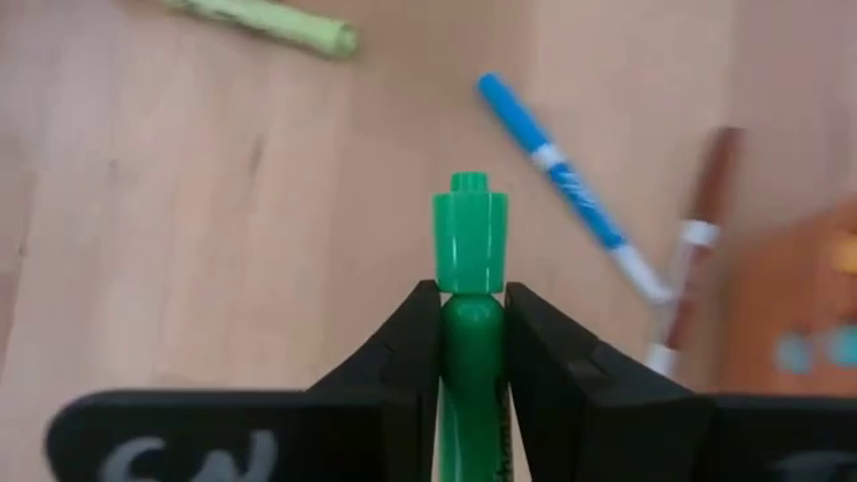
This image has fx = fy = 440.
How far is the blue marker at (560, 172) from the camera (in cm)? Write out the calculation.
Real size ≈ 14.1 cm
Opposite edges: (482, 77), (665, 300)
Size in the image = √((665 − 482)² + (300 − 77)²) = 288 px
Depth = focal length × real size ÷ size in the image = 440 × 14.1 ÷ 288 = 21.5 cm
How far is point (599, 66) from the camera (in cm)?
22.1
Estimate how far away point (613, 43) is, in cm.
22.1
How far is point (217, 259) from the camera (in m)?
0.236
